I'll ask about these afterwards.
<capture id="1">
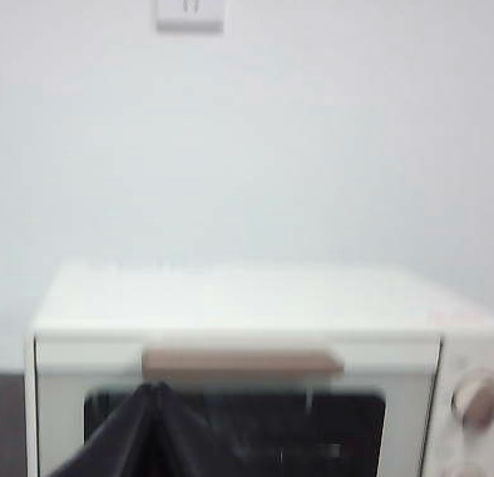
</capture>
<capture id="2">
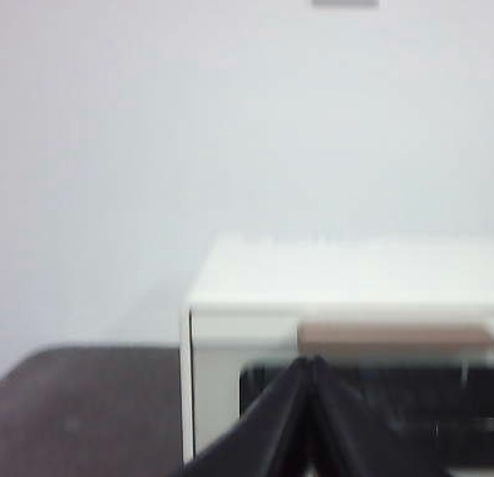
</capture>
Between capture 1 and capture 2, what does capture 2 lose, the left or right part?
right

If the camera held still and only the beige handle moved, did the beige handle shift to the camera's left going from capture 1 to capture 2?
no

